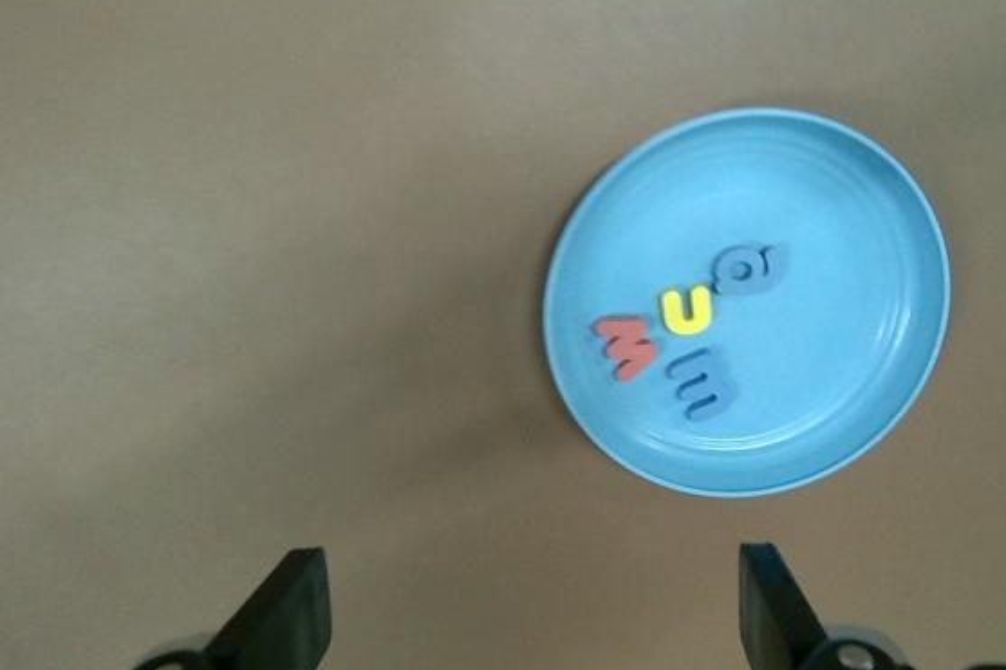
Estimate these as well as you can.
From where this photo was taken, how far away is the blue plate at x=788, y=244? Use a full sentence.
The distance from the camera to the blue plate at x=788, y=244 is 34.9 centimetres.

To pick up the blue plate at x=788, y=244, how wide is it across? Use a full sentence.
In reality, the blue plate at x=788, y=244 is 19.7 centimetres wide.

